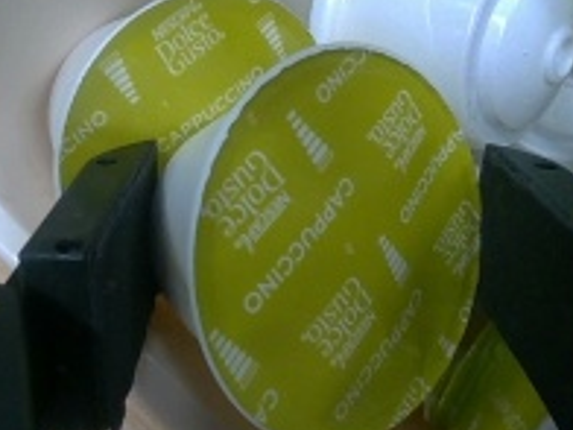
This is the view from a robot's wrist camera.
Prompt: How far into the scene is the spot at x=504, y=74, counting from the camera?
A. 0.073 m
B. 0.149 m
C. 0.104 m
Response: C

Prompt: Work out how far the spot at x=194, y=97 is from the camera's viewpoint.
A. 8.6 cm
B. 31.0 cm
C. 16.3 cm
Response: A

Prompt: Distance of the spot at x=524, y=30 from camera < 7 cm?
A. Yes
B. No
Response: B

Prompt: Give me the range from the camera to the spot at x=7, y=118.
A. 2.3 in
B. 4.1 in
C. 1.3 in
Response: B

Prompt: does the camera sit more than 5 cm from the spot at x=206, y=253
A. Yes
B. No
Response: A

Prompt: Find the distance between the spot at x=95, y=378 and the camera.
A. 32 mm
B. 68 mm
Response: B

